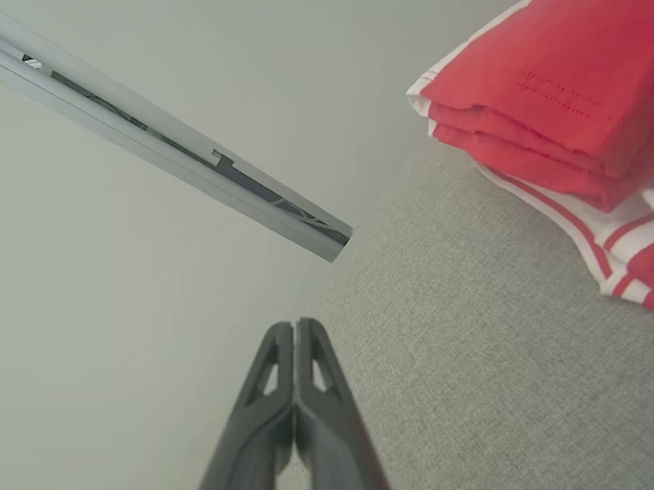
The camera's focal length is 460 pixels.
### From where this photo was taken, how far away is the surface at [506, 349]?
21.7 cm.

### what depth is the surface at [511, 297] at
23.4 cm.

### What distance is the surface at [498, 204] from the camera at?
28.5 cm.

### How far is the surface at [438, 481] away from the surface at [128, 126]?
63.7 cm.

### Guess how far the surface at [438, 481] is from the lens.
20.6 cm.

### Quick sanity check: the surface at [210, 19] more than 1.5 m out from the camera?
No.

